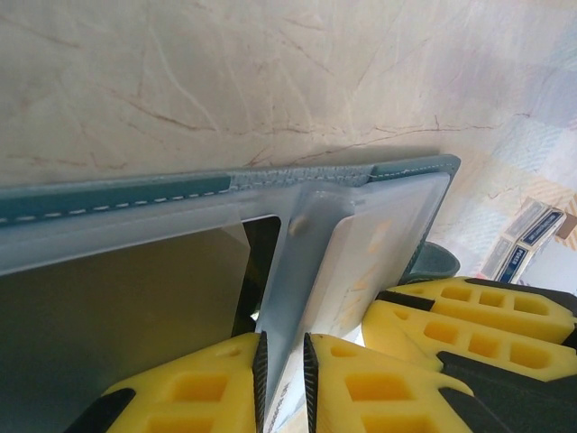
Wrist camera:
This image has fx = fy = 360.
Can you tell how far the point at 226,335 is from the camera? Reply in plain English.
3.3 inches from the camera.
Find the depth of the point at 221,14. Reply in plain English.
It's 2.0 inches away.
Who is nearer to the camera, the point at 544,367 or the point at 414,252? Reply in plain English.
Looks like the point at 544,367.
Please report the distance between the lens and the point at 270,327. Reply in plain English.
3.7 inches, roughly.
